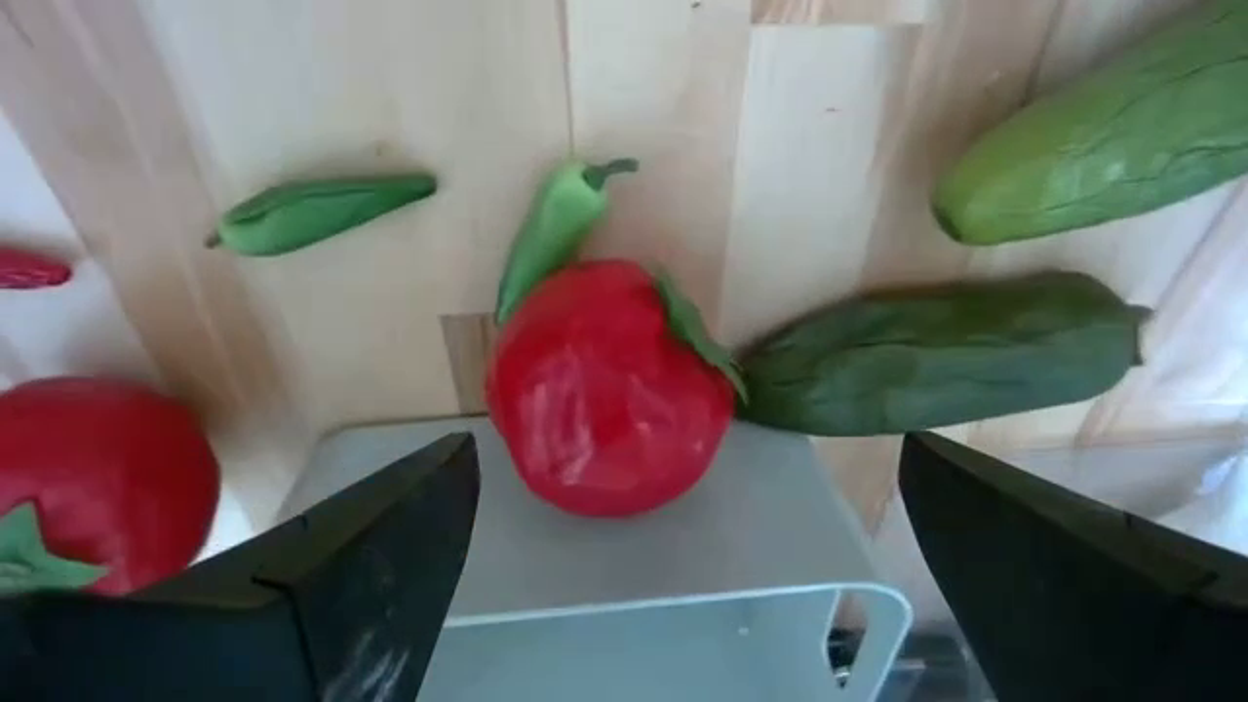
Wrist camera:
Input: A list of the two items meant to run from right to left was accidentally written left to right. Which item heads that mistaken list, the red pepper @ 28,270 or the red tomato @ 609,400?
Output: the red pepper
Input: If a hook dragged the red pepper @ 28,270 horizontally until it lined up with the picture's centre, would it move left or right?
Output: right
